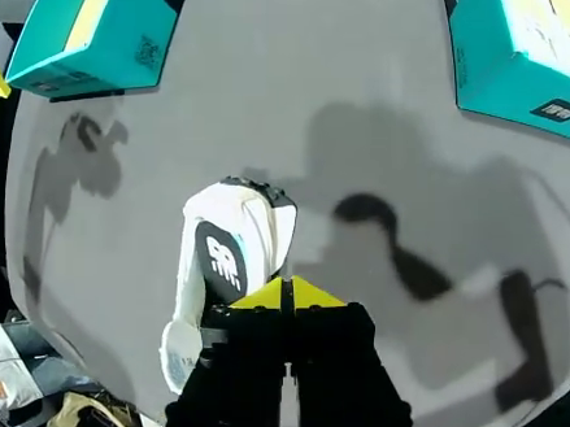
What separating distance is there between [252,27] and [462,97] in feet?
0.899

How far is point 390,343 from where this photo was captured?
28.5cm

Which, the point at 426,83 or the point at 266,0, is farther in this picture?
the point at 266,0

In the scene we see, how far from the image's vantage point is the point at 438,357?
27.2cm

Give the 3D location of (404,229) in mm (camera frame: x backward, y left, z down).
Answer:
(-276, -127, 19)

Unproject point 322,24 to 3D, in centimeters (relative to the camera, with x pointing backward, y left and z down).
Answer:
(-27.8, -4.6, -23.1)

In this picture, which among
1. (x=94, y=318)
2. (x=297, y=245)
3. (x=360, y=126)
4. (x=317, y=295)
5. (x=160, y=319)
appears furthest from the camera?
(x=94, y=318)

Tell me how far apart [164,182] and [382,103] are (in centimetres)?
28.8

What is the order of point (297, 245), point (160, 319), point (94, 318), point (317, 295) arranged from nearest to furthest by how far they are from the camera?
1. point (317, 295)
2. point (297, 245)
3. point (160, 319)
4. point (94, 318)

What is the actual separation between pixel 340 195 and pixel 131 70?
309 mm

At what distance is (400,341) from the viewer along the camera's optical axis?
0.926 feet

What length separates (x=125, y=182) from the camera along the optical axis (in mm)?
359

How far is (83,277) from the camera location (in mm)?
398

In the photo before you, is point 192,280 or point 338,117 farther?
point 338,117

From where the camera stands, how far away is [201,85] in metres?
0.320

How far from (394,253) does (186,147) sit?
11.02 inches

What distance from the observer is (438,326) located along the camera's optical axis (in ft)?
0.890

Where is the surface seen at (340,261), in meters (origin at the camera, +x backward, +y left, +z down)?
(-0.294, -0.060, 0.053)

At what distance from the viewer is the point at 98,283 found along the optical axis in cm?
38.8

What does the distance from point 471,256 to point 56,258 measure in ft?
2.310

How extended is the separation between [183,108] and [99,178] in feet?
0.639

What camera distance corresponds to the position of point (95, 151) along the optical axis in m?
0.375

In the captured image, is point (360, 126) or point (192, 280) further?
point (360, 126)
